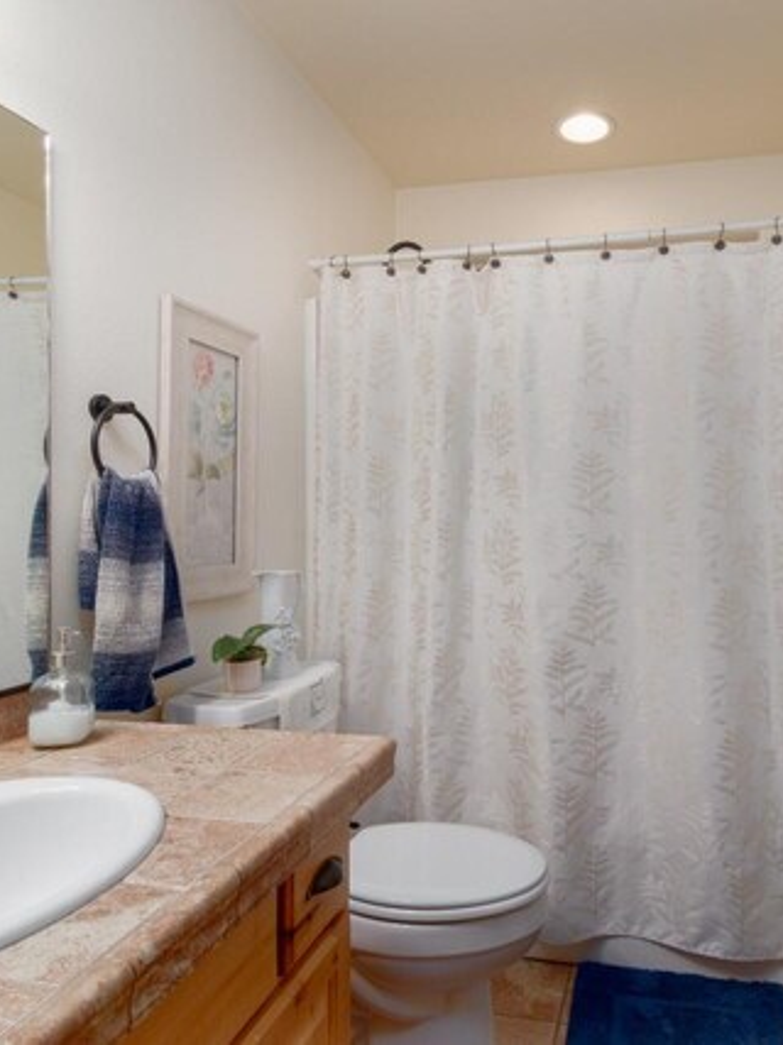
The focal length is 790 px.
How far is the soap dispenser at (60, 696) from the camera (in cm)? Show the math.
Endpoints: (61, 628), (60, 748)
Actual span ≈ 18.0 cm
Span in the image = √((61 - 60)² + (748 - 628)²) = 120 px
Distance = focal length · actual span / span in the image = 790 · 18.0 / 120 = 118.5 cm
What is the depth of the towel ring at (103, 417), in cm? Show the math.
Endpoints: (98, 394), (98, 474)
Actual span ≈ 14.9 cm
Span in the image = 474 - 394 = 80 px
Distance = focal length · actual span / span in the image = 790 · 14.9 / 80 = 147.1 cm
